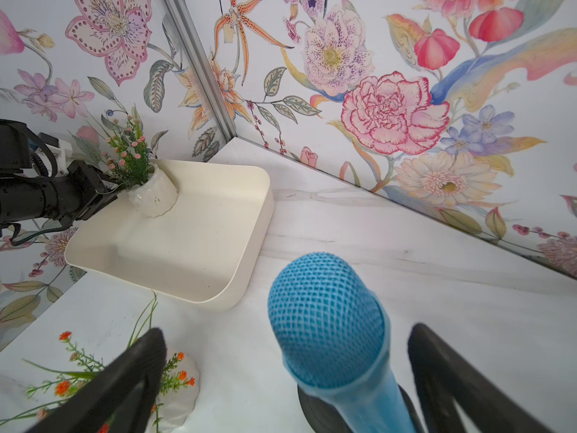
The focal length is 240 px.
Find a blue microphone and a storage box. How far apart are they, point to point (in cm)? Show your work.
Blue microphone: pixel (327, 319), depth ≈ 8.7 cm
Storage box: pixel (188, 244), depth ≈ 49.8 cm
Offset across the image ≈ 21.3 cm
Depth offset = 49.8 - 8.7 = 41.1 cm
Straight-line distance = sqrt(offset across the image^2 + depth offset^2) = sqrt(21.3^2 + 41.1^2) = 46.3 cm
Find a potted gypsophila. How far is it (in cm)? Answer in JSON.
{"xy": [154, 195], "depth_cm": 50.9}
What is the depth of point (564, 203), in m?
0.290
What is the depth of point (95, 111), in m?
0.456
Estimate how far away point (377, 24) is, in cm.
29.3
